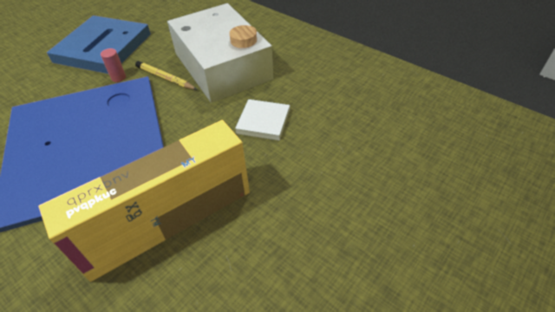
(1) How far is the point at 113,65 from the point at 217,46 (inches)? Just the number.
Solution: 6
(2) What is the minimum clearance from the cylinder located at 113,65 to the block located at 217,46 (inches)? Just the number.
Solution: 3
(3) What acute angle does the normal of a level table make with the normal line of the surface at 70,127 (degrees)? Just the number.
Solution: 0
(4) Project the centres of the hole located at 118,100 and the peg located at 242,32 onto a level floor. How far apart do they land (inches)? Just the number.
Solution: 7
